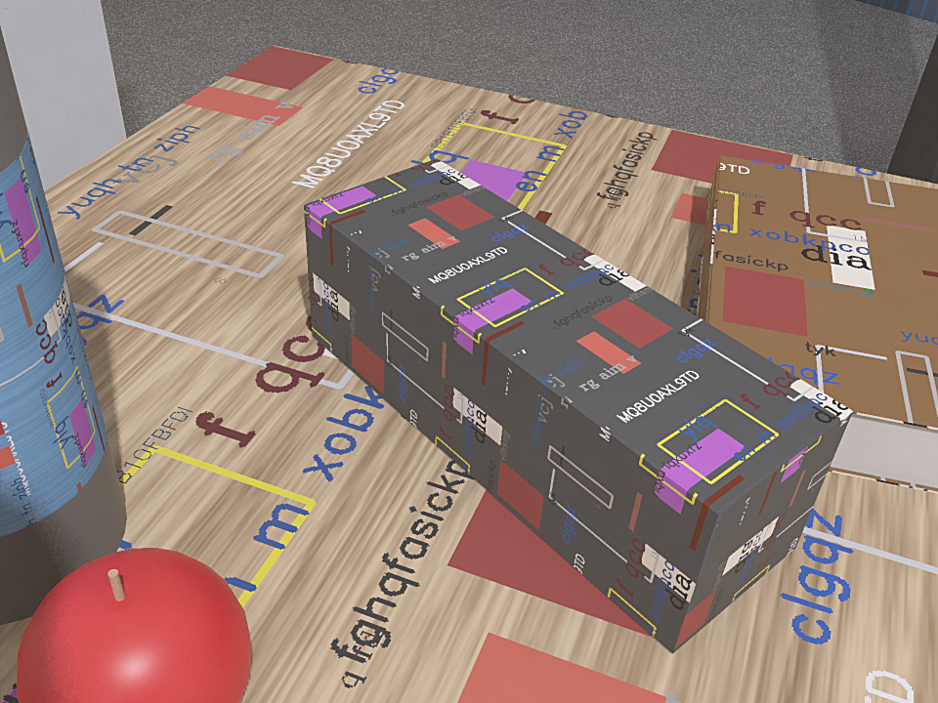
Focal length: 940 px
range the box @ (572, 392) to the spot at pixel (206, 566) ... 12.4 centimetres.
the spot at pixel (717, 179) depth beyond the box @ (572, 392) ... 20.1 centimetres.
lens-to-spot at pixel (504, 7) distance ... 332.1 centimetres.
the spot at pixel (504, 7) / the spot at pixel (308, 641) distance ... 329.4 centimetres.
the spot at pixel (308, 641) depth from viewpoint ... 30.6 centimetres.
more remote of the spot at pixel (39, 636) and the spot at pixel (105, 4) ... The spot at pixel (105, 4).
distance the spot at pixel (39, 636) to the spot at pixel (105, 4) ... 333.2 centimetres.
